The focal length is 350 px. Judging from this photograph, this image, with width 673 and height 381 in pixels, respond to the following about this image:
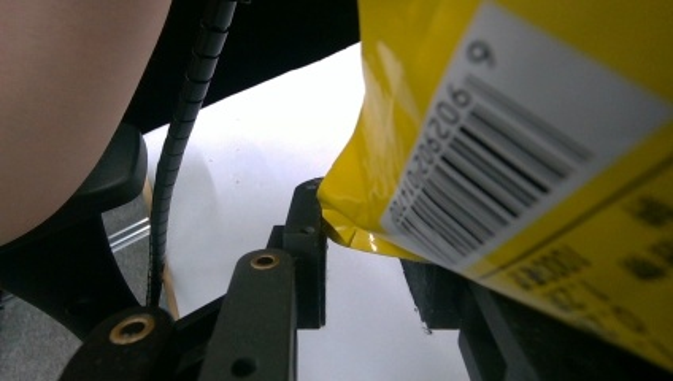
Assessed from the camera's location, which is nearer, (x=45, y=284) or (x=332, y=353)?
(x=332, y=353)

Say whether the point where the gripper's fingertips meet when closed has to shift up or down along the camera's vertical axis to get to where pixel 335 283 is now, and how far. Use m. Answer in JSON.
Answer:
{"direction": "down", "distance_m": 0.054}

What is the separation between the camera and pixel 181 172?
31.8cm

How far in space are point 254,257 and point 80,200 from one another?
199 millimetres

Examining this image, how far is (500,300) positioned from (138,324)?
0.220 ft

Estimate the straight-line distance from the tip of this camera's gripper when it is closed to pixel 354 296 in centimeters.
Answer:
11.9

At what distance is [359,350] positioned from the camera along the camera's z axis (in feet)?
0.64

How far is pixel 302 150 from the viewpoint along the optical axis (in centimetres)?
30.9

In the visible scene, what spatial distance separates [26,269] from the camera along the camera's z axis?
0.25 m

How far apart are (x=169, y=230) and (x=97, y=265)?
7.0cm

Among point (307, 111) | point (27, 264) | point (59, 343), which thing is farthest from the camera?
point (59, 343)

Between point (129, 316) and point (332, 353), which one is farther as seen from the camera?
point (332, 353)

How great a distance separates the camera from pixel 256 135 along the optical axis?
33.4 centimetres

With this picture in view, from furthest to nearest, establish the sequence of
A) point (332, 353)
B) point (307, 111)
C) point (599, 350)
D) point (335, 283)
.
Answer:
point (307, 111) > point (335, 283) > point (332, 353) > point (599, 350)

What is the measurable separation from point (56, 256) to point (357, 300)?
0.23 meters

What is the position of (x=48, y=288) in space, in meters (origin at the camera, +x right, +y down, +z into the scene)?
(-0.227, 0.077, 0.270)

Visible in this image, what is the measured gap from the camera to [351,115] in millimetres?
328

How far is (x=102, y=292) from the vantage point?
0.987ft

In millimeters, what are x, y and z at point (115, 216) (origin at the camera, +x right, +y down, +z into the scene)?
(-787, 95, 1223)

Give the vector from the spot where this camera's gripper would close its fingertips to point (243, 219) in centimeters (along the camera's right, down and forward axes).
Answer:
(-8.1, 1.7, 15.8)

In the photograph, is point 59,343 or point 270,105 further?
point 59,343

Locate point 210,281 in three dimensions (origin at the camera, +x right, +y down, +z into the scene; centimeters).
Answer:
(-8.7, 6.4, 24.0)

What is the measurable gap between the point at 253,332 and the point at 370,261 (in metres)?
0.18

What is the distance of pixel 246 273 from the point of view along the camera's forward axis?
0.228 ft

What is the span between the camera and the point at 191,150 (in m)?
0.34

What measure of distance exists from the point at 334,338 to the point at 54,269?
0.22 meters

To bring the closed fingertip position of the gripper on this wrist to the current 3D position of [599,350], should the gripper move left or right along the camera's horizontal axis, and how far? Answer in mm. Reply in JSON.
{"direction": "right", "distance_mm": 33}
